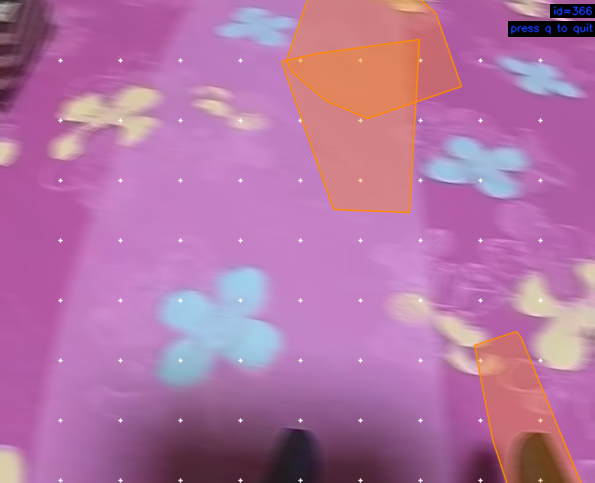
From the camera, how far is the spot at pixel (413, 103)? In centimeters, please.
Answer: 22.4 centimeters
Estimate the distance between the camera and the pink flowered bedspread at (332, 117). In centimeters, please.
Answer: 21.4 centimeters
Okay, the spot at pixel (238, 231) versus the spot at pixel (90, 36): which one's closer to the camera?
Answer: the spot at pixel (238, 231)
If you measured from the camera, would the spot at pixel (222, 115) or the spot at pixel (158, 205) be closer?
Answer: the spot at pixel (158, 205)
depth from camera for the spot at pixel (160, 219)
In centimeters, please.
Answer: 17.7 centimeters
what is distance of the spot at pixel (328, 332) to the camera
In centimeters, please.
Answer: 15.4 centimeters
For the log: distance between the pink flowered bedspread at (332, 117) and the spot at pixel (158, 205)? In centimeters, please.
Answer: 7.9 centimeters
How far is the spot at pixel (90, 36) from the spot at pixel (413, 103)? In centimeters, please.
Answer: 16.5 centimeters
